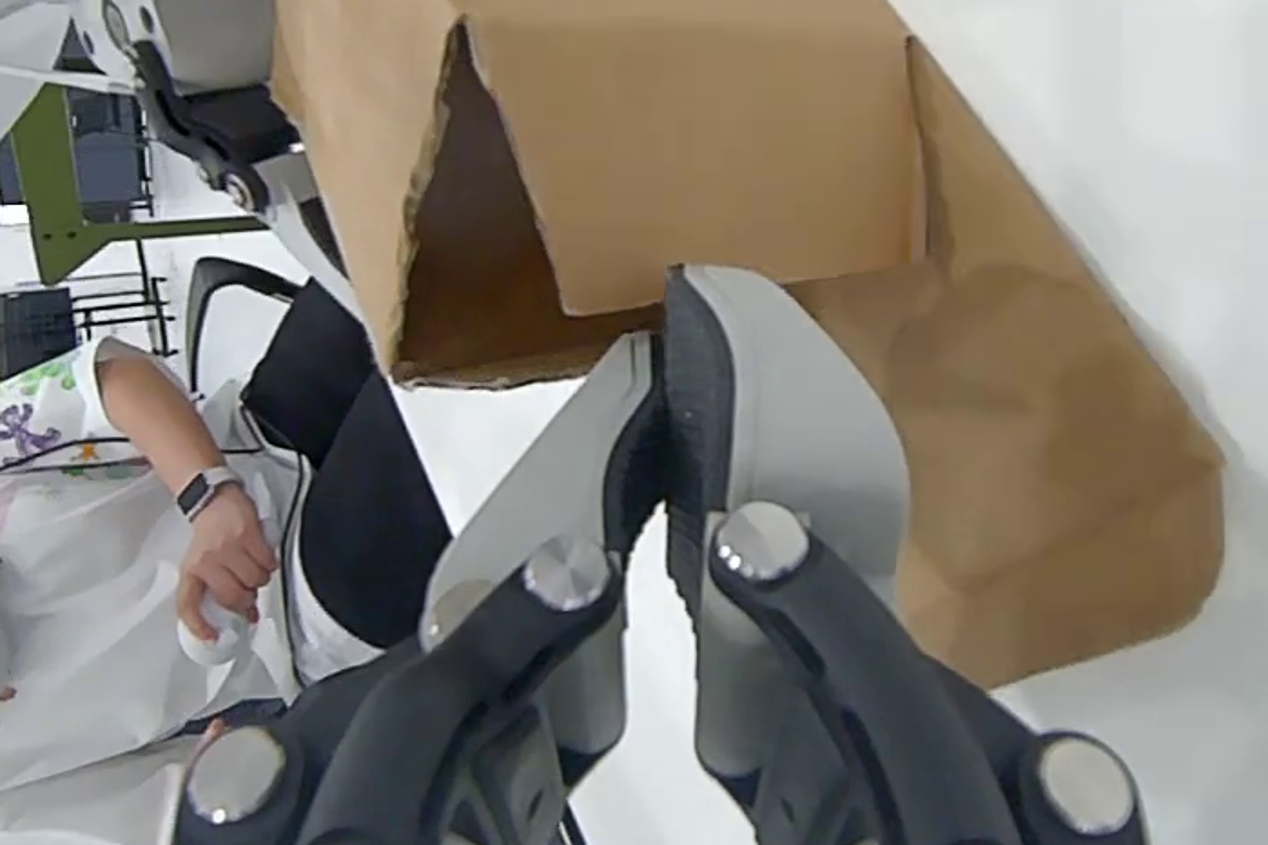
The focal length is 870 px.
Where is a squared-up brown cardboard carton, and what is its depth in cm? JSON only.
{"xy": [572, 42], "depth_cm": 11.6}
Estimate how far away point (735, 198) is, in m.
0.129
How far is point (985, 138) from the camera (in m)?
0.133
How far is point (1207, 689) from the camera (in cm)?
12.0
